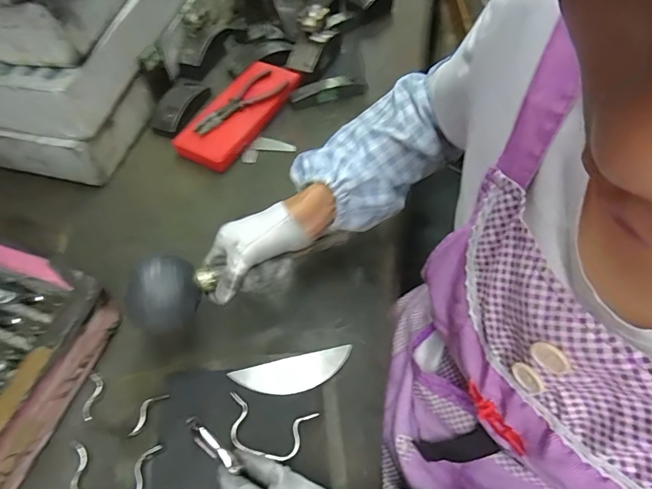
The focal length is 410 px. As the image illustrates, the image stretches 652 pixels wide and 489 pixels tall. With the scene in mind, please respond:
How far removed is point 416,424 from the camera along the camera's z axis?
43.1 cm

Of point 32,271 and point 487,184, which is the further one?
point 32,271

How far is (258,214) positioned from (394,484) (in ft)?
1.05

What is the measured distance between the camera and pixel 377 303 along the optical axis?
1.735ft

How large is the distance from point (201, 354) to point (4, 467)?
0.693ft

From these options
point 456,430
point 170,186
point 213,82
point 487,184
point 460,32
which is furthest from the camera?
point 460,32

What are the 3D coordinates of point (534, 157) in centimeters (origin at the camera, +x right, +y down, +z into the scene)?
(12.2, -5.1, 25.4)

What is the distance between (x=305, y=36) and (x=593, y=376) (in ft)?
2.38

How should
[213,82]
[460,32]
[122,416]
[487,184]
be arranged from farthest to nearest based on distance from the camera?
[460,32] → [213,82] → [122,416] → [487,184]

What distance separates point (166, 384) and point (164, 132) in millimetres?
437

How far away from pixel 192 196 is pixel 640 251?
0.56 metres

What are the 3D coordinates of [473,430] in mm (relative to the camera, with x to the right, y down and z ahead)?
(131, 167, 380)

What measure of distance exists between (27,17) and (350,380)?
55.7 centimetres

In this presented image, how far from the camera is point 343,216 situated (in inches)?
17.35

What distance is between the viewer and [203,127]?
0.65m

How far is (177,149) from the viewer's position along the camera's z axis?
646 millimetres

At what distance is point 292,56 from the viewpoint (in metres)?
0.76

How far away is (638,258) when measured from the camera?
214mm

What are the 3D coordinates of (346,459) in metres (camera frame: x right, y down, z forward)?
(0.020, 0.222, 0.425)

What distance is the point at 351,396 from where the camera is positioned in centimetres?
46.7

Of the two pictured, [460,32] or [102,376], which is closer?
[102,376]

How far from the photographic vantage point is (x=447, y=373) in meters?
0.42

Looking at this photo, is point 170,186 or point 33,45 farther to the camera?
point 170,186
